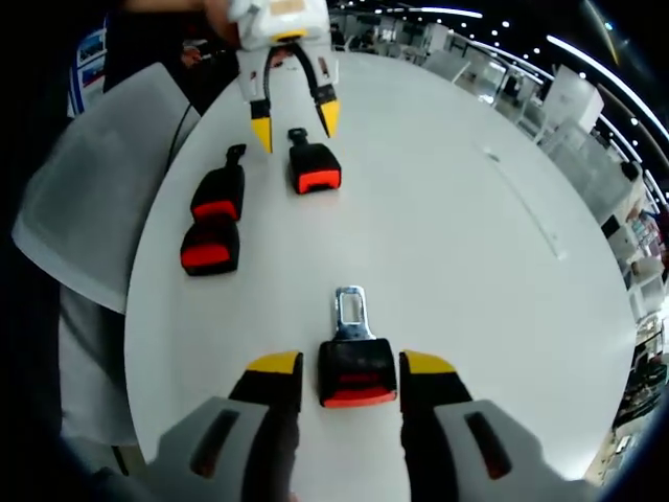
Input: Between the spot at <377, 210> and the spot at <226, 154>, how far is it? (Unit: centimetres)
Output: approx. 22.7 cm
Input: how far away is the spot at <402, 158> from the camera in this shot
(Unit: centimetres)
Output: approx. 29.2 cm
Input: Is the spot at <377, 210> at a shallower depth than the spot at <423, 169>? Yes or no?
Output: yes
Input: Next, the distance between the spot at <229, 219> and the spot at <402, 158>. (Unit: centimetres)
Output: approx. 24.6 cm
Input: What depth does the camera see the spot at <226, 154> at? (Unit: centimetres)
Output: approx. 26.0 cm
